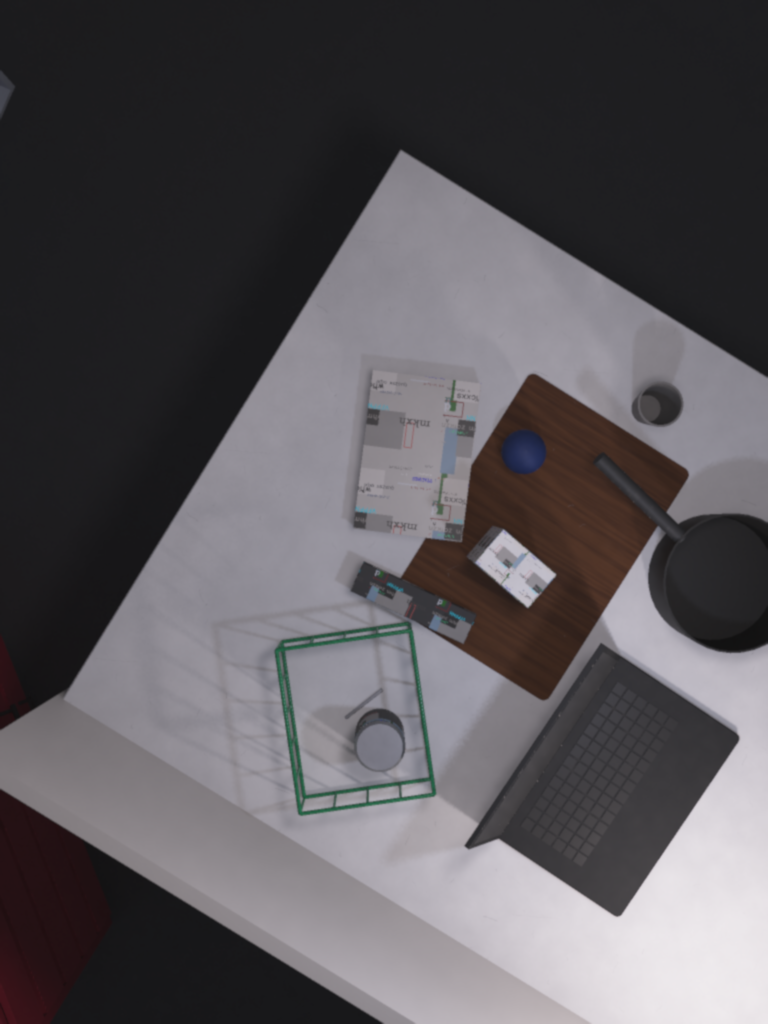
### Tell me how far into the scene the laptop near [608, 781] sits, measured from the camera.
Approx. 1.86 m.

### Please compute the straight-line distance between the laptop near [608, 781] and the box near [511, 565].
Approx. 0.40 m.

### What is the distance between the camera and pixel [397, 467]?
Approx. 1.83 m.

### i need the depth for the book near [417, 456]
Approx. 1.83 m.

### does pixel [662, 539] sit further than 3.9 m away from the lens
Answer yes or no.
No.

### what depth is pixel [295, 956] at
Approx. 1.47 m.

